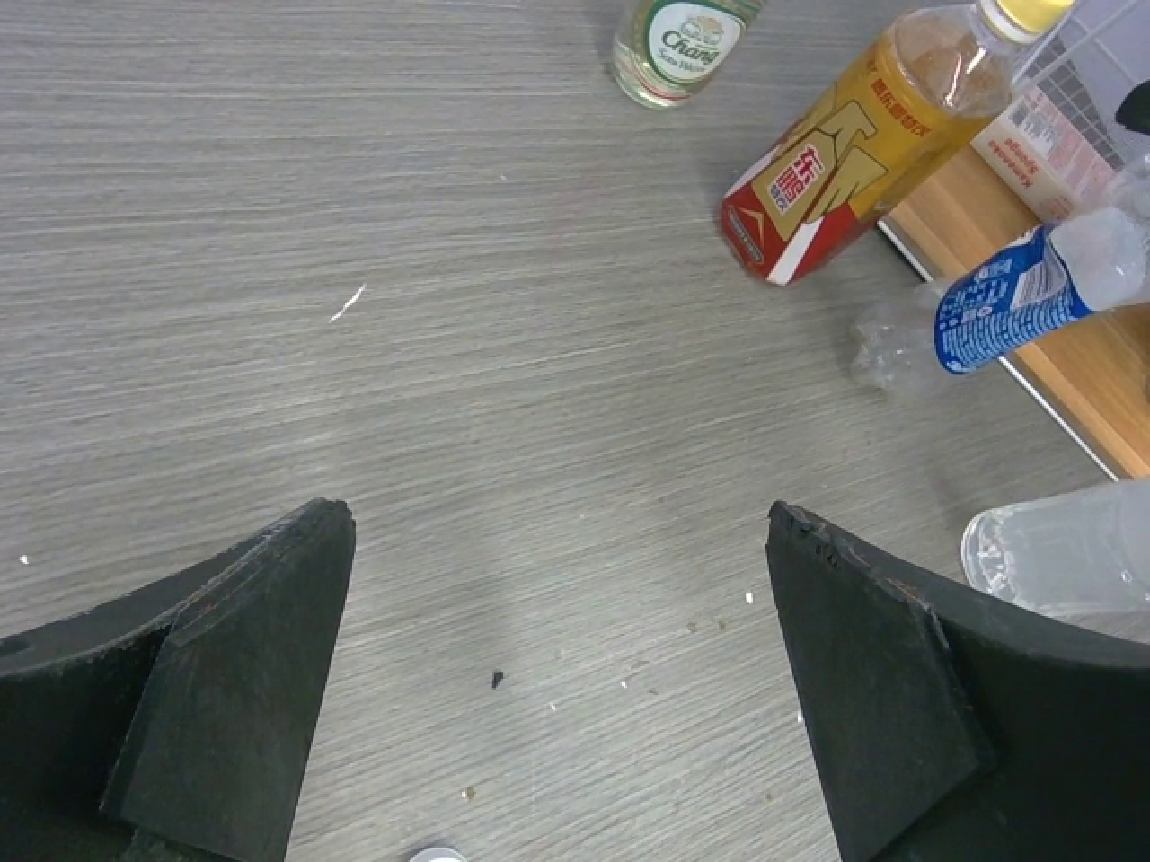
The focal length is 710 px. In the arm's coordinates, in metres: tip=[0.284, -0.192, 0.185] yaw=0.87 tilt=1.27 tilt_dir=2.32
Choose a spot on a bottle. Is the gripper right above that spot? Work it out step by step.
Bottle: at (928, 85)
Where the gripper would land: (426, 613)
Error right in the picture ≈ 0.169 m
Error up in the picture ≈ 0.204 m
Picture right, in the arm's axes = (cos(yaw), sin(yaw)) = (cos(0.87), sin(0.87)) = (0.645, 0.764)
Picture up, in the arm's axes = (-sin(yaw), cos(yaw)) = (-0.764, 0.645)
Move = error right × picture right + error up × picture up = 0.169 × (0.645, 0.764) + 0.204 × (-0.764, 0.645) = (-0.047, 0.261) m
Goal = tip + move = (0.284, -0.192) + (-0.047, 0.261) = (0.237, 0.069) m
Distance to move = √((-0.047)² + 0.261²) = 0.265 m
Lined up (within 0.02 m)? 0.265 ≥ 0.02, so no
